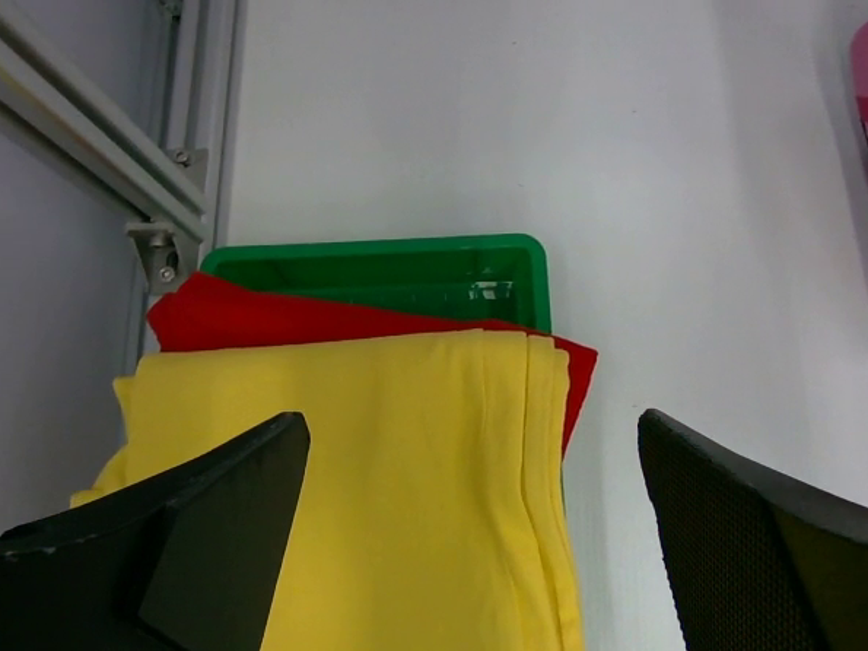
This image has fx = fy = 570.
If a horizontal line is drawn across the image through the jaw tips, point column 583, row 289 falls above it.
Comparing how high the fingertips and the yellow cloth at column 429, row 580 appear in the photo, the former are higher.
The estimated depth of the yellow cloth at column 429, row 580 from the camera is 330 millimetres.
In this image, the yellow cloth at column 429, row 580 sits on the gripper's left.
